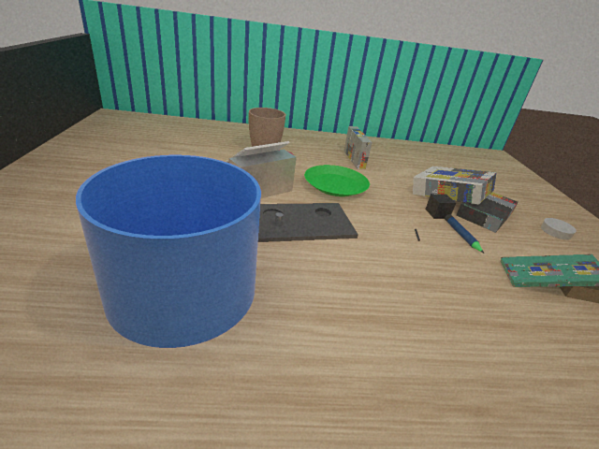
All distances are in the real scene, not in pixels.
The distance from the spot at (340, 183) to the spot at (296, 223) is 19.1 centimeters.
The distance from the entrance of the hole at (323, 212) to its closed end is 0.7 centimeters.
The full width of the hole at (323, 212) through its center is 2.8 centimeters.
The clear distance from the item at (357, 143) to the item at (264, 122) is 16.0 centimeters.
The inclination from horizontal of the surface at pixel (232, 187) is 90 deg.
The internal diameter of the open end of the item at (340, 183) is 12.8 centimeters.
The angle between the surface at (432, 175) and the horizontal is 16 deg.
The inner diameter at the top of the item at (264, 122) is 7.5 centimeters.
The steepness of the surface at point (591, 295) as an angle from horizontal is 90 deg.
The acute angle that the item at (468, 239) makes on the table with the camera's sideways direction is 79 deg.
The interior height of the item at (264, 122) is 8.5 centimeters.
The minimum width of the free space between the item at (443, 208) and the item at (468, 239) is 0.6 centimeters.
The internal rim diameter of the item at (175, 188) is 16.3 centimeters.
